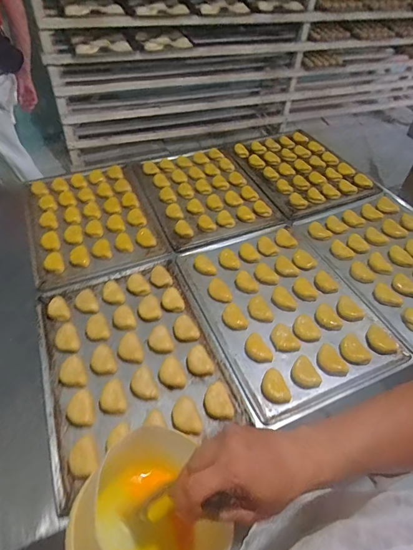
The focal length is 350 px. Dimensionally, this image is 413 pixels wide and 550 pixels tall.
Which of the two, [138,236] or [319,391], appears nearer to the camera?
[319,391]

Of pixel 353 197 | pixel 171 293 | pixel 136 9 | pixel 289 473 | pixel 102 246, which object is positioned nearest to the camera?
pixel 289 473

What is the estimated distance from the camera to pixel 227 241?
91.8 centimetres

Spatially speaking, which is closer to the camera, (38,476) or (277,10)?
(38,476)

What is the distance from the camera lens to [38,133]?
220.3cm

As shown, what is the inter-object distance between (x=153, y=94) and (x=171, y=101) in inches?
5.07

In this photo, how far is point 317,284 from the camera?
0.804 meters

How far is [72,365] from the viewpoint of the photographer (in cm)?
67.6

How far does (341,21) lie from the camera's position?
208.7cm

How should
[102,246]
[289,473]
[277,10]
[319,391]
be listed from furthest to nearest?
[277,10], [102,246], [319,391], [289,473]

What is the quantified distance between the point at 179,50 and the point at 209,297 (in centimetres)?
165.4

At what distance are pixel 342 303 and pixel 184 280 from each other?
1.156 ft

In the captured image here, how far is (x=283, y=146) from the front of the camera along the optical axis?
1227 millimetres

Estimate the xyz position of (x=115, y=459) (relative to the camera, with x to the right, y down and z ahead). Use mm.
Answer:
(-116, 235, 445)

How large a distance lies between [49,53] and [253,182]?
4.414ft

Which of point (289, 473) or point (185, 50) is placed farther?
point (185, 50)

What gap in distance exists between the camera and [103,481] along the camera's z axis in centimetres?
42.7

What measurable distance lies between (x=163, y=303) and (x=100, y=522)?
431 mm

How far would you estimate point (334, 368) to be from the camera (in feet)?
2.157

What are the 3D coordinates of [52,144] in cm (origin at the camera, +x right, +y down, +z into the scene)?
(-101.7, -85.7, 231.0)

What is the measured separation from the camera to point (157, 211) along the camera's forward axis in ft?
3.286

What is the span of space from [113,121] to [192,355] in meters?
1.980

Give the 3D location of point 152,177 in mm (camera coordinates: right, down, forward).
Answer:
(-168, -305, 1095)
